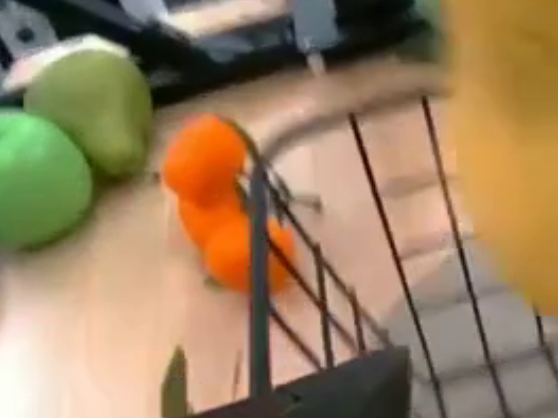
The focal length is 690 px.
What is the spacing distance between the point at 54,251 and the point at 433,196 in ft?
0.779

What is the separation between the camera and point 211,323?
35.8 cm

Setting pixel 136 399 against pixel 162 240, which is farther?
pixel 162 240

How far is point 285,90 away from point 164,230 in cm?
14.7

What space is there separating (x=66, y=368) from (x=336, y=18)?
0.995ft

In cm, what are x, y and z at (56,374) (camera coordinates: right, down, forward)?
(-10.8, 8.3, 37.0)

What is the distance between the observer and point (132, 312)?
38.7 cm

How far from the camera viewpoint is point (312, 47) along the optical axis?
1.676 feet

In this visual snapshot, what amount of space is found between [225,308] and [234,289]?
0.011 metres

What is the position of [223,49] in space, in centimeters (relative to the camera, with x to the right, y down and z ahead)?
(-3.8, -11.9, 54.9)

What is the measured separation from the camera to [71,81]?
492 millimetres

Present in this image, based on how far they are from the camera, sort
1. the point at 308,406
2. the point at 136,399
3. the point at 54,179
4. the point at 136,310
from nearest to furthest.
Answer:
the point at 308,406 < the point at 136,399 < the point at 136,310 < the point at 54,179

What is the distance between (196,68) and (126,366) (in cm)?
26.4

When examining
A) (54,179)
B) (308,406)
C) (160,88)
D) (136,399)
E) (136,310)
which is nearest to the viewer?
(308,406)

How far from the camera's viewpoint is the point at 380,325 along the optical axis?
31.1 centimetres

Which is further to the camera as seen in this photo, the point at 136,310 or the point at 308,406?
the point at 136,310

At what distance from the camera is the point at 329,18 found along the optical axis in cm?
52.2

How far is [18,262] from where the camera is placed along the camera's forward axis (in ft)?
1.523

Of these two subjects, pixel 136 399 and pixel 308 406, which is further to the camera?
pixel 136 399

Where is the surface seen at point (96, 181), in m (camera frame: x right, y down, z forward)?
(-0.119, -0.018, 0.507)

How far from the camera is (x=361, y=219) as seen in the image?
1.224 ft

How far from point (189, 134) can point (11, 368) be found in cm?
15.0

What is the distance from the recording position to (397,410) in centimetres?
8.4
